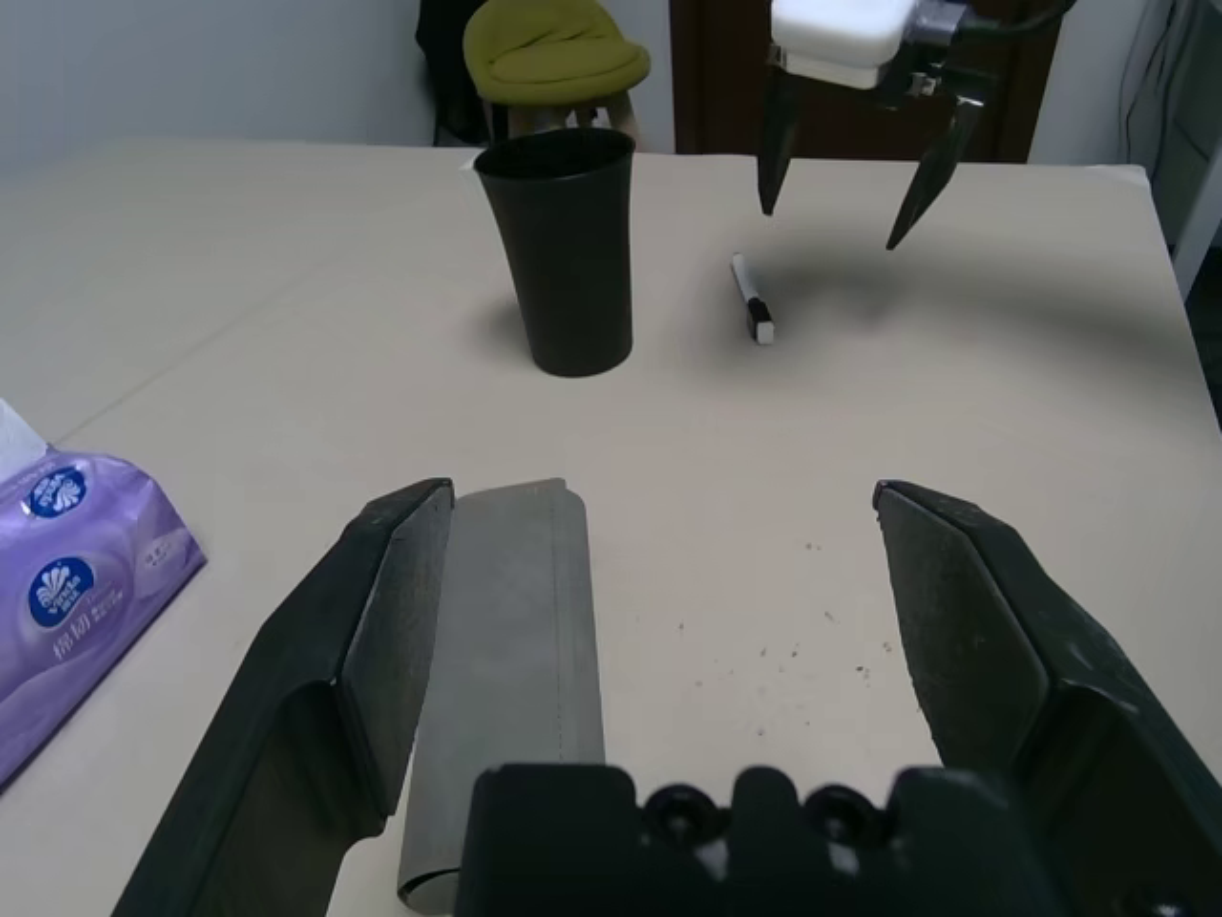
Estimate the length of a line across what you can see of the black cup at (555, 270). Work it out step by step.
Real span: about 13.1 cm
Edge pixels: (555, 130), (555, 373)
Span in the image = 373 - 130 = 243 px
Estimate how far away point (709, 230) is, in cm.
56.8
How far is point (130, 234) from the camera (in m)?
0.708
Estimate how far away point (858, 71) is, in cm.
29.3
